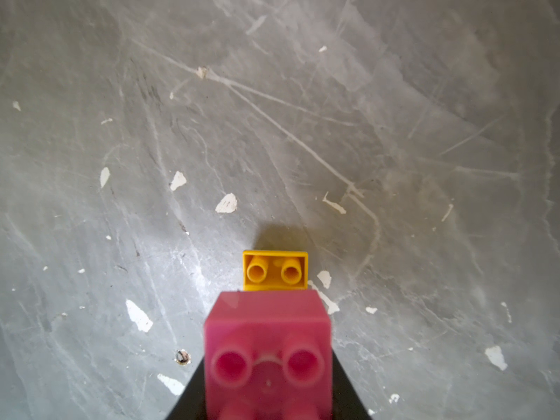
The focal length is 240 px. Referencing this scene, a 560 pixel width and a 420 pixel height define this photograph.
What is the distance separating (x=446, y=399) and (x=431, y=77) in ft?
0.540

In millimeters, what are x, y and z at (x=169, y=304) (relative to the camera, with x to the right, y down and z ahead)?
(-67, 53, 138)

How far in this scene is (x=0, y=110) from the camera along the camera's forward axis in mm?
122

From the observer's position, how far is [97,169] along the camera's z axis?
126 mm

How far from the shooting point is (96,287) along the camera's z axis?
0.138 metres

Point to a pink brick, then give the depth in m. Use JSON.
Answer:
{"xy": [267, 338], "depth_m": 0.061}

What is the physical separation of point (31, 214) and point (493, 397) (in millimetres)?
286

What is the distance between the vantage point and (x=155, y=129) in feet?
0.397

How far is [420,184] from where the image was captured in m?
0.122

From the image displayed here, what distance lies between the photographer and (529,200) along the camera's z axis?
123mm

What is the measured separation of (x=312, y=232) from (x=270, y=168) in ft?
0.127

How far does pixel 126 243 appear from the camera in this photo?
0.133 meters

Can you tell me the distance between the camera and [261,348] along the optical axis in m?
0.061

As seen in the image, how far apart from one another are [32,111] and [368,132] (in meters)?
0.179

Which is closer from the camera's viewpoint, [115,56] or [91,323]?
[115,56]

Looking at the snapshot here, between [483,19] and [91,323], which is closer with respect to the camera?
[483,19]

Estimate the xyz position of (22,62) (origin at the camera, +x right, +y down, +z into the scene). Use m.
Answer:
(-0.136, -0.073, 0.117)

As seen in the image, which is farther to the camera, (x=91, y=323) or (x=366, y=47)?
(x=91, y=323)
